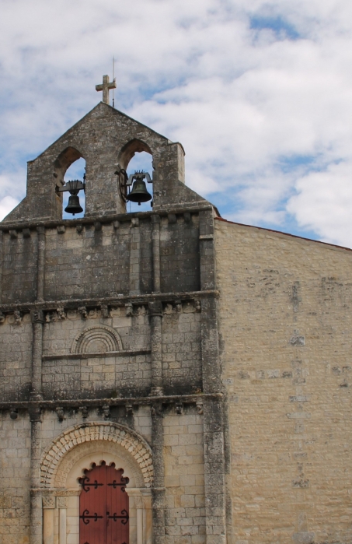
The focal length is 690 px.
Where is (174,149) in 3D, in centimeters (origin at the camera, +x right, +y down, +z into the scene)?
(-4, -303, 1715)

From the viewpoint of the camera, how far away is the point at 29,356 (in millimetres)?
16296

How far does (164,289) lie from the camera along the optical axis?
16.2 m

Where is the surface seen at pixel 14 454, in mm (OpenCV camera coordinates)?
(-3737, 4224, 15665)

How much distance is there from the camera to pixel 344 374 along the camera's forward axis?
15081 mm

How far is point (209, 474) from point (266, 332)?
3384 mm

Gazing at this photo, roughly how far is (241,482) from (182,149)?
26.8 ft

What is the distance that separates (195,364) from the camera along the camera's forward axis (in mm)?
15501

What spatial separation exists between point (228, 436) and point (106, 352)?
3388 mm

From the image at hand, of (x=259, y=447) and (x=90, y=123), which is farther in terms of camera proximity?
(x=90, y=123)

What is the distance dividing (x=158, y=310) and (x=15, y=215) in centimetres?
471

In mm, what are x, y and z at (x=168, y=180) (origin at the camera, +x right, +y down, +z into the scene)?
(-194, -2222, 16975)

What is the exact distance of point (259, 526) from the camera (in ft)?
47.4

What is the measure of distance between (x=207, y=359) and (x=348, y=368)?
306 cm

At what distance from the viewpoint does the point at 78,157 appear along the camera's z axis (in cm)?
1826

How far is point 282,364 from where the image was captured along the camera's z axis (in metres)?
15.3

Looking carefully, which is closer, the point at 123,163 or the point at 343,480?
the point at 343,480

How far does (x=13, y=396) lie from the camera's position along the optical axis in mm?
16122

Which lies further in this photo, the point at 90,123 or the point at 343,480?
the point at 90,123

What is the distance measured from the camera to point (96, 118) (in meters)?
17.9

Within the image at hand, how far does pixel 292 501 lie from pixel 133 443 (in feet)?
11.9
